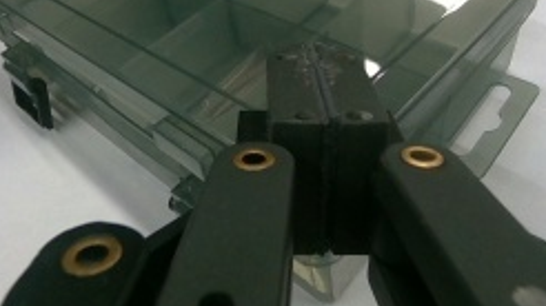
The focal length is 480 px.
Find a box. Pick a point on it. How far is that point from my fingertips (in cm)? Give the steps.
Where the fingertips would meet: pixel (312, 123), depth ≈ 11.2 cm
Box: pixel (138, 9), depth ≈ 22.0 cm
Ahead = object depth - fingertip depth = 22.0 - 11.2 = 10.8 cm
Right of the fingertips ≈ -7.1 cm
Down from the fingertips ≈ -4.5 cm
Straight-line distance = sqrt(ahead^2 + right^2 + down^2) = sqrt(10.8^2 + (-7.1)^2 + (-4.5)^2) = 13.7 cm
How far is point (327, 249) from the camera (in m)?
0.093
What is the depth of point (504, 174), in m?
0.165
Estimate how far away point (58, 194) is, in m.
0.188
